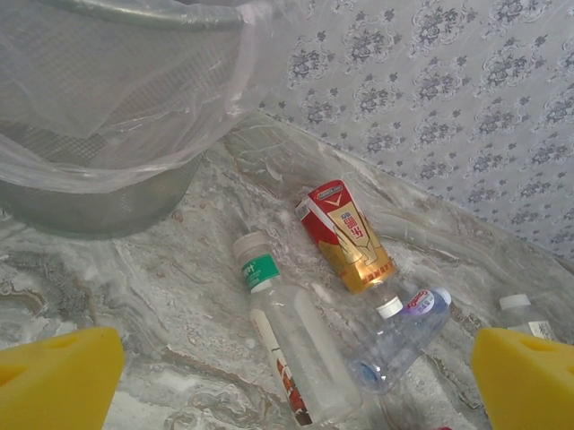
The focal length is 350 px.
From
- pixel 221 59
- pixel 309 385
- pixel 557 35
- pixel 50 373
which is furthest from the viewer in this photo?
pixel 557 35

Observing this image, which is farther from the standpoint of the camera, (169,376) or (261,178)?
(261,178)

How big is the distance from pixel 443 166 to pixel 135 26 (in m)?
0.574

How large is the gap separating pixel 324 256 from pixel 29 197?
32.9cm

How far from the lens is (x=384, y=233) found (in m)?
0.547

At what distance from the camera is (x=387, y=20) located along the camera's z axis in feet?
1.419

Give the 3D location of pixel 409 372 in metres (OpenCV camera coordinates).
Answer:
(0.151, 0.201, 0.448)

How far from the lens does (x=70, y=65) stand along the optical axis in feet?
0.482

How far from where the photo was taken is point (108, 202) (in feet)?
0.930

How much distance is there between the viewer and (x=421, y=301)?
0.447 metres

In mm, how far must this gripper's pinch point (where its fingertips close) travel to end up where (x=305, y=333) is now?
266

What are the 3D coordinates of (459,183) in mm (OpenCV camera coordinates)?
(307, -59, 640)

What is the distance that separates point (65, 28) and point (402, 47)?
425mm

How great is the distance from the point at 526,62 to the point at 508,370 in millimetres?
503

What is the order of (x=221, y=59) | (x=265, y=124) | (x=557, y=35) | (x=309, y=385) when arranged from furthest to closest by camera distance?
(x=265, y=124) > (x=557, y=35) > (x=309, y=385) > (x=221, y=59)

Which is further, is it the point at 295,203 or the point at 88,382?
the point at 295,203

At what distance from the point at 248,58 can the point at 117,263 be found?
269 mm

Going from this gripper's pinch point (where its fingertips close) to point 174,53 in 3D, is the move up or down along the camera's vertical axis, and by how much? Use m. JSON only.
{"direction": "up", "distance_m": 0.109}

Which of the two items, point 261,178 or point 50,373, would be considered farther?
point 261,178

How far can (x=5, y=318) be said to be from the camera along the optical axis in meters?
0.299

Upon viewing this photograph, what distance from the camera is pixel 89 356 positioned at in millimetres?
80

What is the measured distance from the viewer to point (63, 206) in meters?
0.277

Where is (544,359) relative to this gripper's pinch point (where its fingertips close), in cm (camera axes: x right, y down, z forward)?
(5.1, -0.5, -2.2)

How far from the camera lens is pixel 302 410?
0.321 metres

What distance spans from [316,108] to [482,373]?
1.685ft

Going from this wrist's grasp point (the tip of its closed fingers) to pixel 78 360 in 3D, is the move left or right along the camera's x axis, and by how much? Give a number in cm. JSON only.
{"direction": "left", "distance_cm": 4.8}

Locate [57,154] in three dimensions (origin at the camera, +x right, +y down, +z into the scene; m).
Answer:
(-0.135, -0.035, 0.201)
